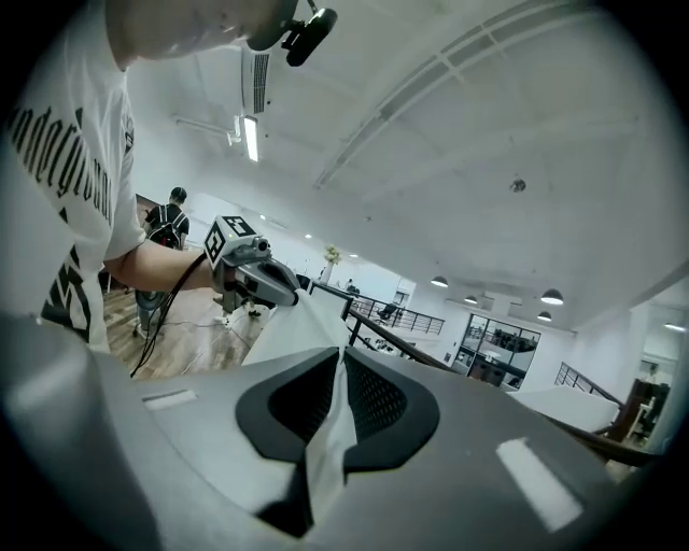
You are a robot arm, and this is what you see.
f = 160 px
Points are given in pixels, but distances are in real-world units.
Prompt: How long would a straight line from point (225, 242) to point (308, 217) be?
Response: ~3.93m

Prompt: distance between point (317, 166) and point (263, 146)?
Response: ~1.21m

Prompt: Tell me the distance from the camera to point (341, 224).
Response: ~4.10m

Prompt: What's the range from the camera to point (263, 146)?
Response: ~2.63m

